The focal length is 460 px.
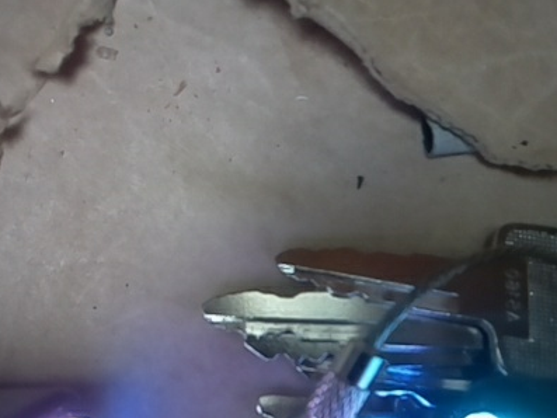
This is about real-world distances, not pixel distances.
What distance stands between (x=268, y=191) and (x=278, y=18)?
0.089 feet

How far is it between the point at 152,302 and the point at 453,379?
46mm

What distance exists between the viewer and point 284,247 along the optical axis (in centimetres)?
7.0

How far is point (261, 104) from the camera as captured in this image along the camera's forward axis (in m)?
0.07

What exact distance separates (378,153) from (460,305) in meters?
0.03

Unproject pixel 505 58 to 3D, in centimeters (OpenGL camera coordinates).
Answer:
(3.8, 2.5, -7.9)

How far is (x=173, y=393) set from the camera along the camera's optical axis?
0.211 ft

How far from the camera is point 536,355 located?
0.223ft

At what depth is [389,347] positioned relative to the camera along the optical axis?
6.7 cm

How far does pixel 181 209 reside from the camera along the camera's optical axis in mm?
69

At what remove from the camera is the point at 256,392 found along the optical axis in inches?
2.59

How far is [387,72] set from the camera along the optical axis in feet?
0.25

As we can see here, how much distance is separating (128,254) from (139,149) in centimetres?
1.6

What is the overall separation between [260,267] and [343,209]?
1.6cm

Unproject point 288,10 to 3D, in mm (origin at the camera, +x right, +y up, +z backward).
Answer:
(2, 31, -75)

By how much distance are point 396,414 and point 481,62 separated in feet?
0.19

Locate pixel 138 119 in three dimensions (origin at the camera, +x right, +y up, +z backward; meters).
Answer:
(-0.021, 0.013, -0.070)

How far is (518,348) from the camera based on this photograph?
0.07m
